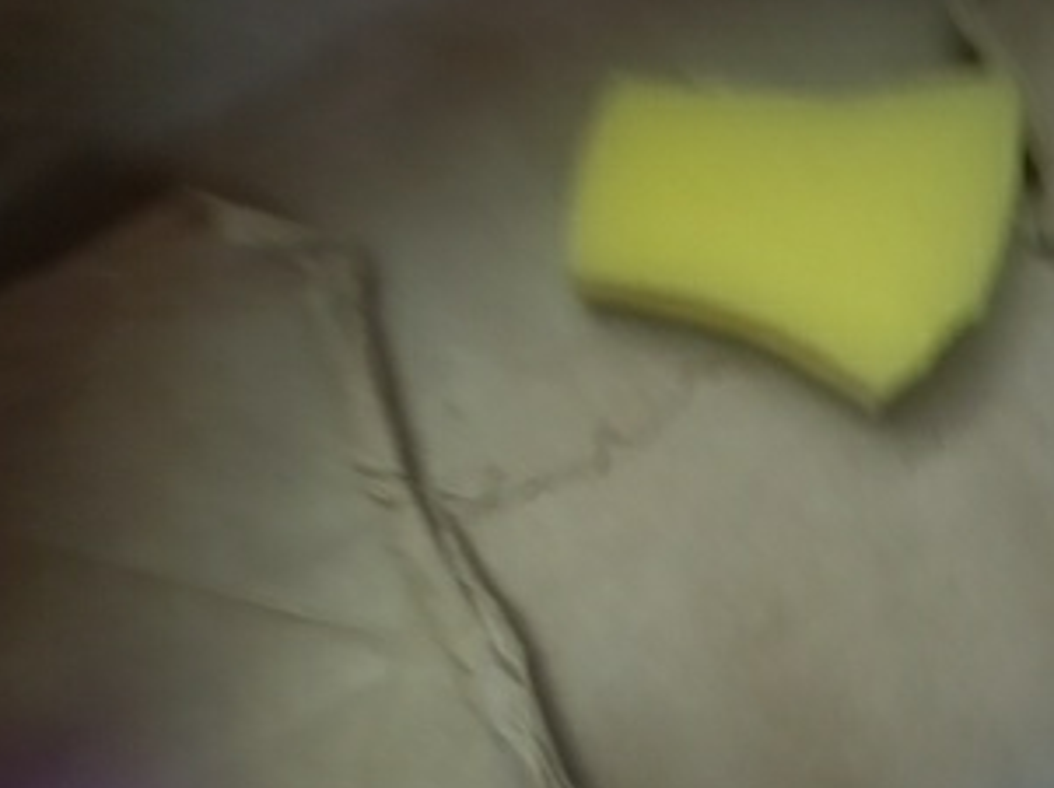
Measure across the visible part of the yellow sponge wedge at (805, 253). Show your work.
Physical span: about 4.4 cm
Opposite edges: (799, 93), (810, 380)
Span in the image = sqrt((810 - 799)^2 + (380 - 93)^2) = 287 px
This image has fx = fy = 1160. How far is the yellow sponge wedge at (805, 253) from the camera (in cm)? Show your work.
Depth = focal length * physical span / span in the image = 1160 * 4.4 / 287 = 17.8 cm
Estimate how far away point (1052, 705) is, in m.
0.190
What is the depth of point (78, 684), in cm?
18.6
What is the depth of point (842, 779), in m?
0.189
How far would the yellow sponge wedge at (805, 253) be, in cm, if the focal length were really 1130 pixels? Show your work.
Depth = focal length * physical span / span in the image = 1130 * 4.4 / 287 = 17.3 cm
